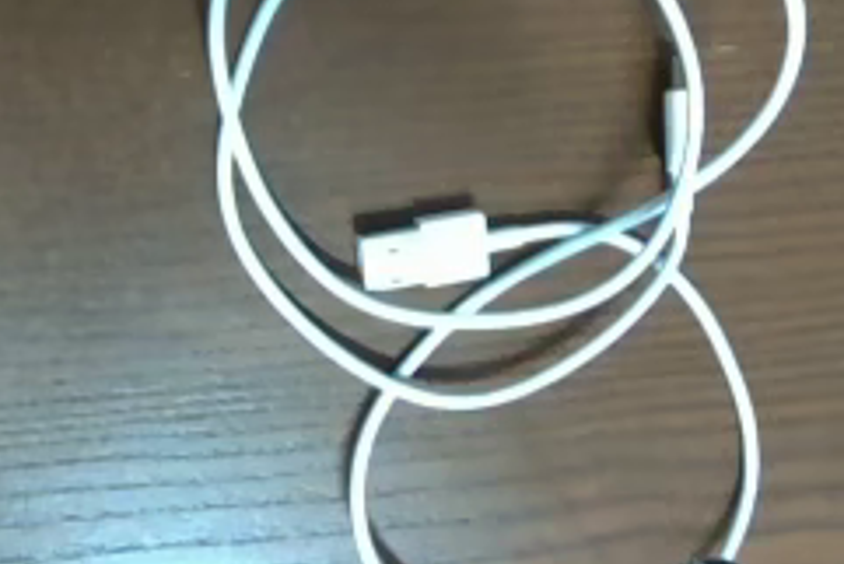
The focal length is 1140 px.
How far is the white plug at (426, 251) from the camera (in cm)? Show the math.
Actual span ≈ 2.6 cm
Edge pixels: (359, 261), (487, 243)
Apparent span = √((487 − 359)² + (261 − 243)²) = 129 px
Depth = focal length × actual span / apparent span = 1140 × 2.6 / 129 = 23.0 cm
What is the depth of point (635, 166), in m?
0.24
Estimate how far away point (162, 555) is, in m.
0.22
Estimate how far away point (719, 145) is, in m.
0.24
